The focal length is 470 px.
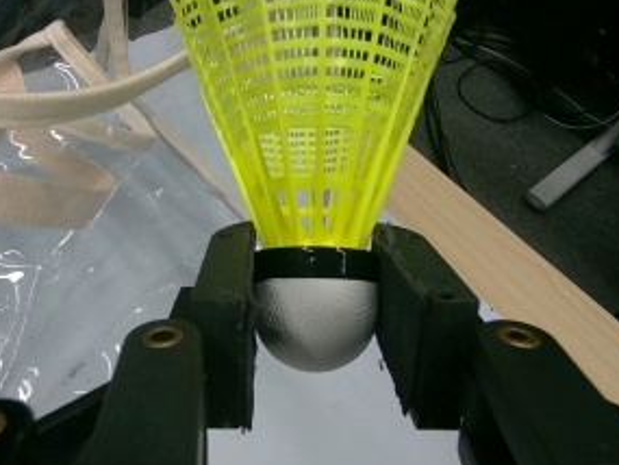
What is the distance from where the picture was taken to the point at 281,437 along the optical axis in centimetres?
27.8

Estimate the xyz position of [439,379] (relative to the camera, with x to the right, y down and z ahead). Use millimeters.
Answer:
(21, 23, 77)

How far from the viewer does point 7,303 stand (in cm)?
28.4

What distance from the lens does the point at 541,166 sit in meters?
1.409

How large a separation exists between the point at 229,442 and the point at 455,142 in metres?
1.278

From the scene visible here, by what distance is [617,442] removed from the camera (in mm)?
52

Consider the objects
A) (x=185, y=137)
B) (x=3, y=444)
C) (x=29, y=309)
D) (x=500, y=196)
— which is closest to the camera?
(x=3, y=444)

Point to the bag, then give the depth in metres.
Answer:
[20,244], 0.304 metres

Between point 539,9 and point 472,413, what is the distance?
169.9cm

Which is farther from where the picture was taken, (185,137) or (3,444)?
(185,137)

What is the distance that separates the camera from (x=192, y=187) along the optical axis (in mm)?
368

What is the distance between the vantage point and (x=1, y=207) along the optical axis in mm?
214

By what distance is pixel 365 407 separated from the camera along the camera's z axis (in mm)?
299

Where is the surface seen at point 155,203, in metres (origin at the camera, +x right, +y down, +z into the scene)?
(-0.118, -0.022, 0.351)

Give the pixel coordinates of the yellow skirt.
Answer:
[316,94]

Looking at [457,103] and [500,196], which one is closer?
[500,196]

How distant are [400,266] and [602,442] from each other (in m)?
0.039

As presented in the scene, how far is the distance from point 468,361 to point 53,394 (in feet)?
0.873

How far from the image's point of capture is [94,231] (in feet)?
1.068
